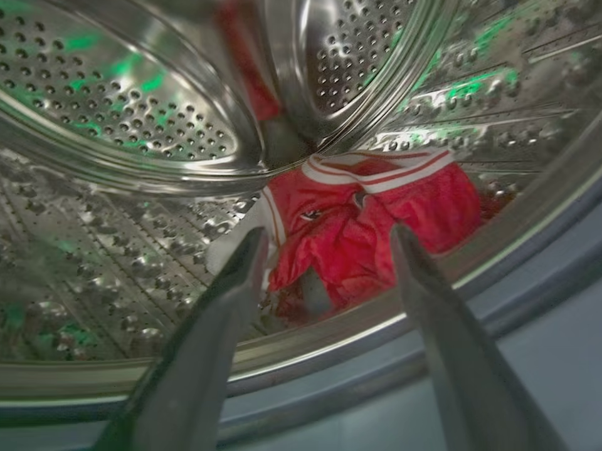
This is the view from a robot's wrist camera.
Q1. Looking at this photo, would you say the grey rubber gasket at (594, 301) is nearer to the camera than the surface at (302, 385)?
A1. yes

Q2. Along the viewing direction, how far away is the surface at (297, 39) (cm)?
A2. approximately 34.5 cm

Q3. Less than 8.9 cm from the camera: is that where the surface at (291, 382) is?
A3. no

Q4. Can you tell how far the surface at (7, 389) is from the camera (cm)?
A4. approximately 13.8 cm

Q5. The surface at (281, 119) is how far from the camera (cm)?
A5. approximately 40.7 cm

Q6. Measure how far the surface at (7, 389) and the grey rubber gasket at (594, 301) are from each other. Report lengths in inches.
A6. approximately 9.8 in

